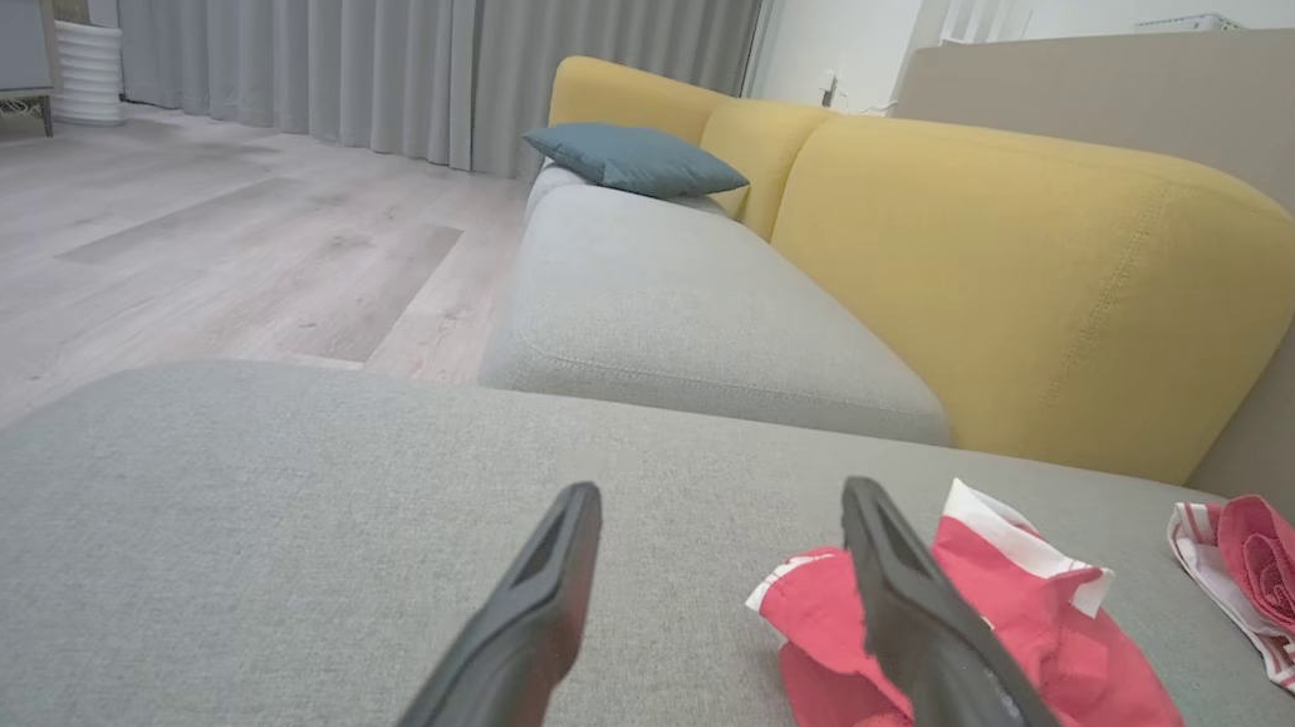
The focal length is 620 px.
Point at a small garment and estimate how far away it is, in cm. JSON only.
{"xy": [1033, 590], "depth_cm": 24.2}
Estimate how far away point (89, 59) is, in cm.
223.5
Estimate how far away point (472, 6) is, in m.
3.025
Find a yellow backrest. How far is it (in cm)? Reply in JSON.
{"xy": [1072, 273], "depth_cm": 68.2}
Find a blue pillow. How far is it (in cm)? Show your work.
Location: (636, 160)
Edge pixels: (527, 134), (745, 184)
Apparent span = √((745 − 527)² + (184 − 134)²) = 224 px
Physical span ≈ 64.4 cm
Distance from the camera = focal length × physical span ÷ apparent span = 620 × 64.4 ÷ 224 = 178.2 cm
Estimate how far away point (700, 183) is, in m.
1.713
